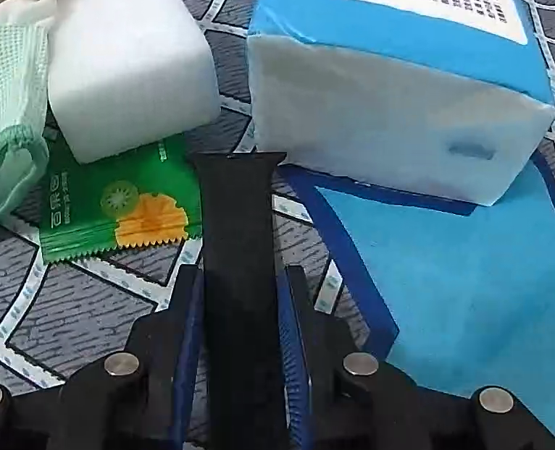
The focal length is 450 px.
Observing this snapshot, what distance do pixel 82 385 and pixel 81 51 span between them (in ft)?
0.31

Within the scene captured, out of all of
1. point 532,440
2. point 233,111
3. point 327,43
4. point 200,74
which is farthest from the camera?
point 233,111

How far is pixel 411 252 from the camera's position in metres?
0.13

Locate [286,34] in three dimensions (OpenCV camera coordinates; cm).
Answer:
(0.3, -4.7, 10.4)

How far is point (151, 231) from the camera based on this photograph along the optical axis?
0.13 meters

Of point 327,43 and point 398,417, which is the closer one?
point 398,417

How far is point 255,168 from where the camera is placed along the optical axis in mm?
137

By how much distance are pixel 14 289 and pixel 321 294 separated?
94mm

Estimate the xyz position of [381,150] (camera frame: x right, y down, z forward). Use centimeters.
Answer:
(3.2, -2.2, 13.5)

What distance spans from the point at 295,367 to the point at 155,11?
112 mm

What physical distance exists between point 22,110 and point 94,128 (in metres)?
0.02

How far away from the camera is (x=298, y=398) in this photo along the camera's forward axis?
0.08 metres

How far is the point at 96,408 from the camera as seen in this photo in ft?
0.21

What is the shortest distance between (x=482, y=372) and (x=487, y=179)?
0.197 ft

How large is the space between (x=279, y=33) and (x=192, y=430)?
104 mm

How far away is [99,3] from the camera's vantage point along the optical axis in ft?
0.43

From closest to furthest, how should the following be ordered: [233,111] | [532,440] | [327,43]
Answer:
[532,440] < [327,43] < [233,111]

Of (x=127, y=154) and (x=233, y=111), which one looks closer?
(x=127, y=154)

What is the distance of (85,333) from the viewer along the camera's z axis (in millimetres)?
118

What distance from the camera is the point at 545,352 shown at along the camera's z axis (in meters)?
0.12

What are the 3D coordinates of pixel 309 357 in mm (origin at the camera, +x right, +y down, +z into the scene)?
(6, 25, 82)

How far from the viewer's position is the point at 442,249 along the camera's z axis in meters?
0.14

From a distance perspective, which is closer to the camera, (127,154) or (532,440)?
(532,440)
